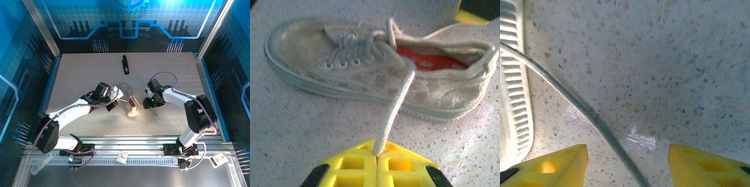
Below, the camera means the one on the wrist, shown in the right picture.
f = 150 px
> Calculate the distance from the spot at pixel (556,44) to the spot at pixel (675,52). Answer in centimetres.
7.7 cm.
> Estimate, in the real 3D scene, the distance from the spot at pixel (693,145) to the spot at pixel (729,30). Answer in centimetres.
7.2 cm.
> I want to know how far the spot at pixel (556,44) is from the camera. Answer in centimetres.
10.2 cm.
> Need depth of the spot at pixel (503,79) from the camera. Answer in centimetres.
9.3 cm.
> Which of these is closer to the viewer: the spot at pixel (694,29) or the spot at pixel (583,94)?
The spot at pixel (694,29).
> Tell me the distance from the viewpoint to the spot at pixel (693,145). Answer in centimetres.
10.1 cm.
> Where along the depth axis is the spot at pixel (675,52), counting from the camera? Answer in centimetres.
8.9 cm.
